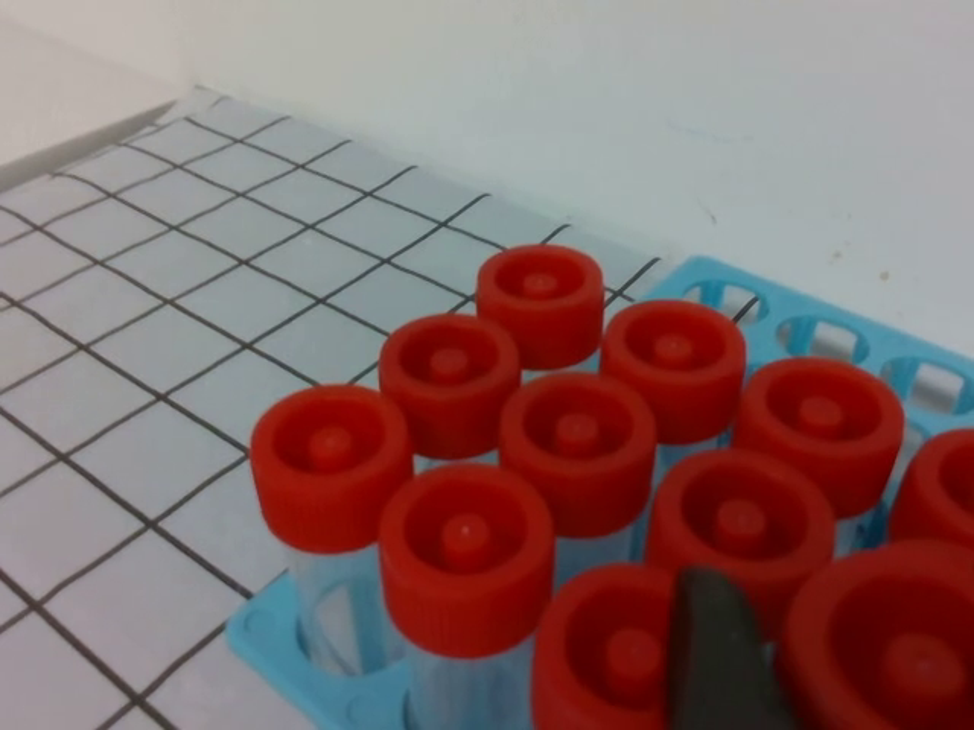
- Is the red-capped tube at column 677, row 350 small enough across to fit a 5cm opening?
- yes
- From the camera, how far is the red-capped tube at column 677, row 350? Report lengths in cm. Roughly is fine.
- 17cm
